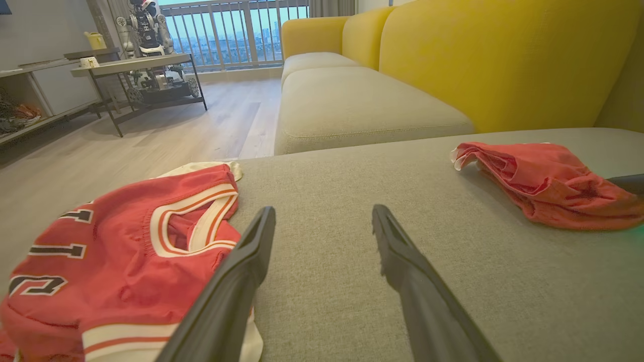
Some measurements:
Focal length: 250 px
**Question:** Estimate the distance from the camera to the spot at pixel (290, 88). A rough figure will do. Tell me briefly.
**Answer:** 43 inches or so.

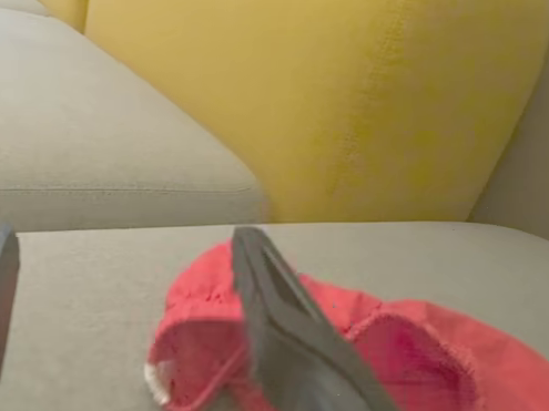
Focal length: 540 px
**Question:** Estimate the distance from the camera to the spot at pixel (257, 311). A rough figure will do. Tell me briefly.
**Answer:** 3 inches or so.

